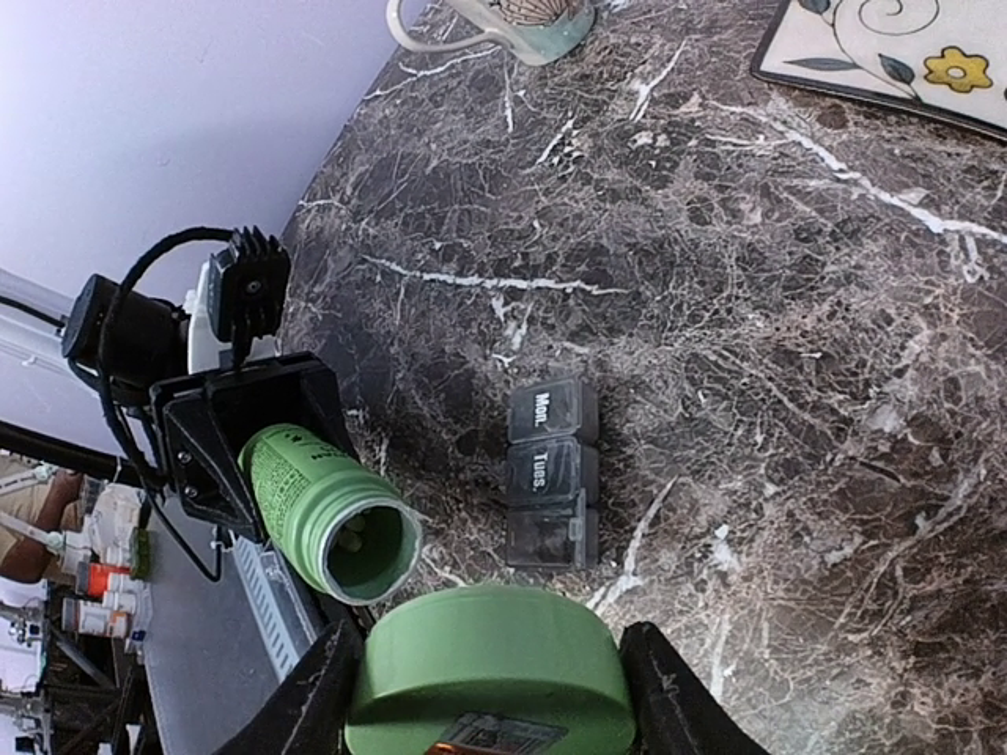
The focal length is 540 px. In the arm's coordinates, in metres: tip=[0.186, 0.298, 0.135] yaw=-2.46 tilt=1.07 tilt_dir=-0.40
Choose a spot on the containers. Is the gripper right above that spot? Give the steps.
Containers: at (551, 472)
Spot straight below the gripper: (490, 652)
Error right in the picture ≈ -0.057 m, ignoring height (the point only appears right of the landing spot because of the viewpoint)
Error up in the picture ≈ 0.067 m
Picture right, in the arm's axes = (cos(yaw), sin(yaw)) = (cos(-2.46), sin(-2.46)) = (-0.777, -0.630)
Picture up, in the arm's axes = (-sin(yaw), cos(yaw)) = (0.630, -0.777)
Move = error right · picture right + error up · picture up = -0.057 · (-0.777, -0.630) + 0.067 · (0.630, -0.777) = (0.086, -0.016) m
New position = tip + move = (0.186, 0.298) + (0.086, -0.016) = (0.272, 0.282) m
Distance to move = √(0.086² + (-0.016)²) = 0.087 m
Lined up (within 0.02 m)? 0.087 ≥ 0.02, so no
